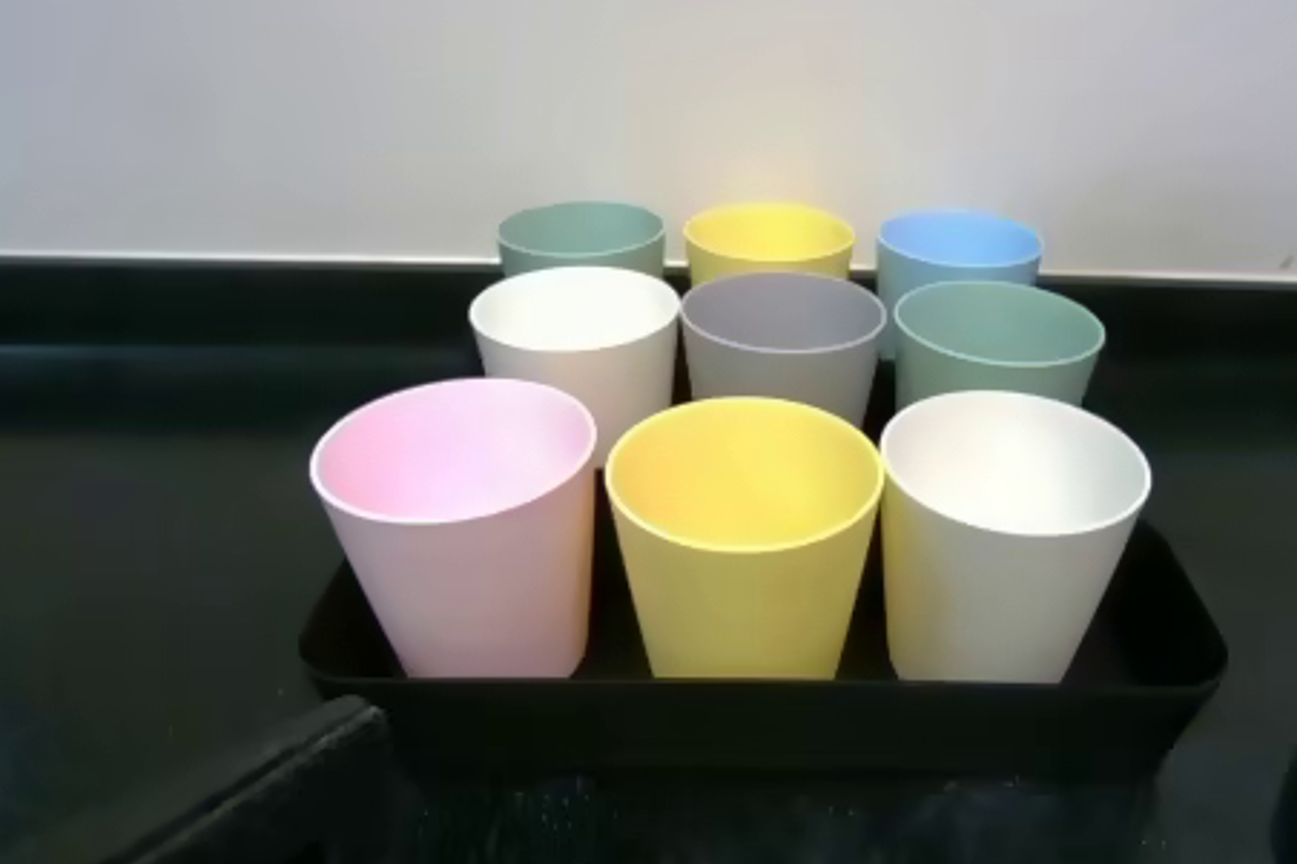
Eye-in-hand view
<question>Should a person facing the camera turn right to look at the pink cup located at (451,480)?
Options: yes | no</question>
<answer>yes</answer>
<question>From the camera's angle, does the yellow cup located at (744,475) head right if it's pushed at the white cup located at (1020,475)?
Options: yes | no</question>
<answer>yes</answer>
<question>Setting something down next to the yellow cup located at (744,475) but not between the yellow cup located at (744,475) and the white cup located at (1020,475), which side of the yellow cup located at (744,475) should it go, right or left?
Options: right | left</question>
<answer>left</answer>
